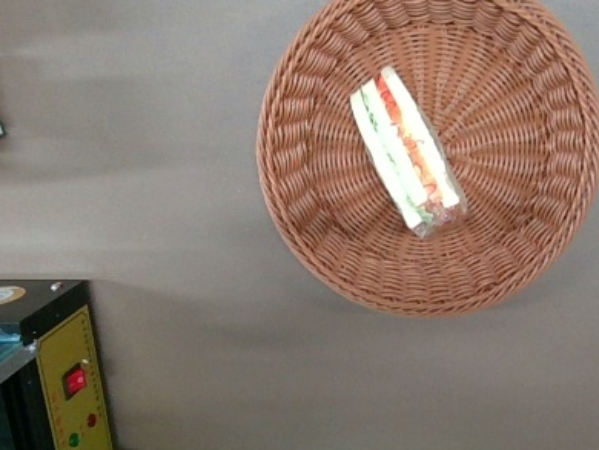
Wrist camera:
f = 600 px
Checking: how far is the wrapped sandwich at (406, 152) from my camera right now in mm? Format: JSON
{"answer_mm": 466}

